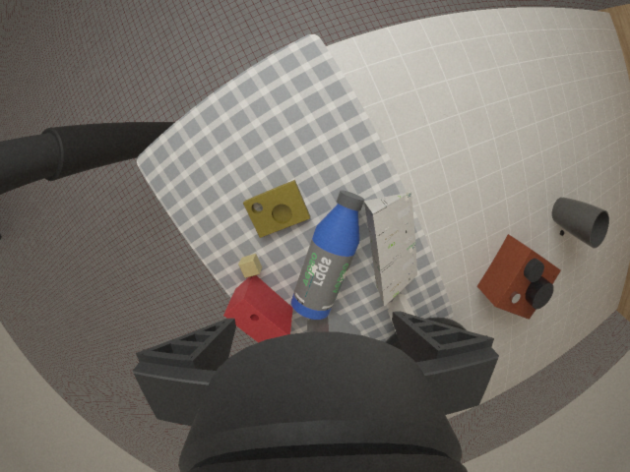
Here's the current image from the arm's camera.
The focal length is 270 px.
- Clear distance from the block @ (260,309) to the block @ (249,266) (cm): 0.5
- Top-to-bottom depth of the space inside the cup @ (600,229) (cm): 9.4
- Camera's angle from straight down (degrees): 22
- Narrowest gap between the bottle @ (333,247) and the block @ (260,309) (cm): 2.1
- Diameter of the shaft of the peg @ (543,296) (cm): 4.7
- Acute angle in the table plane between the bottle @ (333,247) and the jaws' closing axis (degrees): 71
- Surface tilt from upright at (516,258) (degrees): 0
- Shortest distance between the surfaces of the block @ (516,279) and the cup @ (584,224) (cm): 5.9
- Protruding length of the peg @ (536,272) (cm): 1.3
